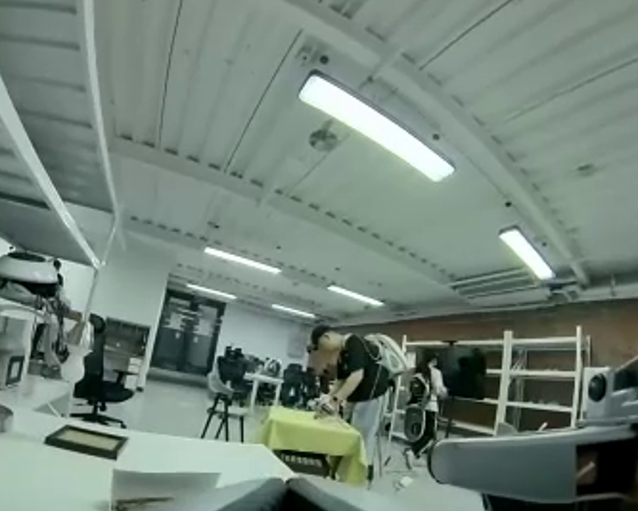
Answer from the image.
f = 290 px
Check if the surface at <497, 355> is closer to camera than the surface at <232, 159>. No
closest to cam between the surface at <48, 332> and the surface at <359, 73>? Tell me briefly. Should be the surface at <48, 332>.
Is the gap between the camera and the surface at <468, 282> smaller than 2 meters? No
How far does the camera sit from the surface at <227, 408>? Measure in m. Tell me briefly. Looks like 2.47 meters.
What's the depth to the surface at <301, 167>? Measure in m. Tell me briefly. Depth: 2.81 meters.
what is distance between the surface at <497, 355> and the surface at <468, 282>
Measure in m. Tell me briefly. About 1.16 meters.
